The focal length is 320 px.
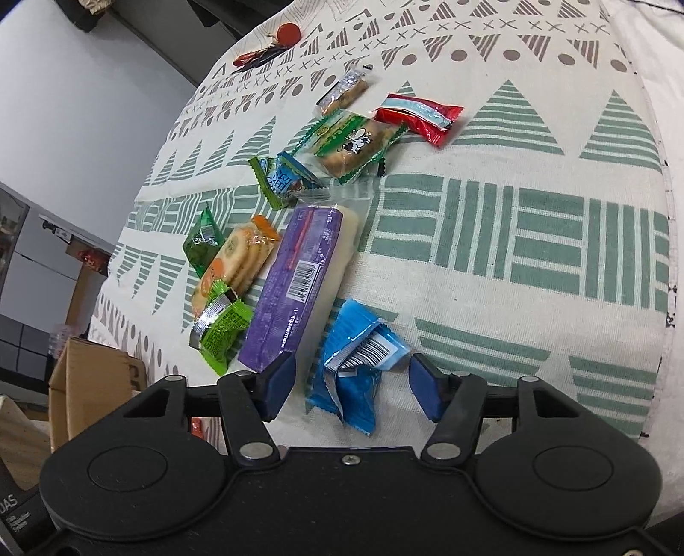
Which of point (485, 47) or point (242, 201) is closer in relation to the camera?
point (485, 47)

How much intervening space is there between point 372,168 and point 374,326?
0.366 ft

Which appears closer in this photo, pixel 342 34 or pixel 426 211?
pixel 426 211

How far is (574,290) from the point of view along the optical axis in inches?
5.07

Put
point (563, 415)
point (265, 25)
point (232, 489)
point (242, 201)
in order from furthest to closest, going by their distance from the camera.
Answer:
1. point (265, 25)
2. point (242, 201)
3. point (563, 415)
4. point (232, 489)

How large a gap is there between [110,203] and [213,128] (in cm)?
113.5

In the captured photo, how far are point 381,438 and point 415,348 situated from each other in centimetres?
4.9

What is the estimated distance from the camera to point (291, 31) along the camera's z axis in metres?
0.38

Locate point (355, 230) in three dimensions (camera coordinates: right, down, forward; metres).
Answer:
(0.002, -0.030, 0.188)

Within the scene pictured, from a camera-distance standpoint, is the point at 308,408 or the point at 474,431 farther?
the point at 308,408

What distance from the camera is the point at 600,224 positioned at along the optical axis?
128 millimetres

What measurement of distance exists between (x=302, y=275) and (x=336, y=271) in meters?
0.02

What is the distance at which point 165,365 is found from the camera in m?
0.26

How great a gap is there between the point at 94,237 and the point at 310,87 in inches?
53.81

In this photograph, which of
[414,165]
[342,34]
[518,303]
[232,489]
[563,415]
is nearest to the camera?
[232,489]

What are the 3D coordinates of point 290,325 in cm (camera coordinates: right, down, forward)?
(-3.3, 2.3, 16.9)

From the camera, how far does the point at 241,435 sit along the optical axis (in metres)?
0.06

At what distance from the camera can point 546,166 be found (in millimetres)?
151

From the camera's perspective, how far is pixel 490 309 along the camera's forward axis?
0.15 metres

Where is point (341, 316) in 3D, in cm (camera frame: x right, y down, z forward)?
(-0.5, 1.8, 16.4)

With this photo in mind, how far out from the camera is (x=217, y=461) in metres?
0.05

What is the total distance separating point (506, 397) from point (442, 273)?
8.9 centimetres

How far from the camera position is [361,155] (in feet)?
0.64
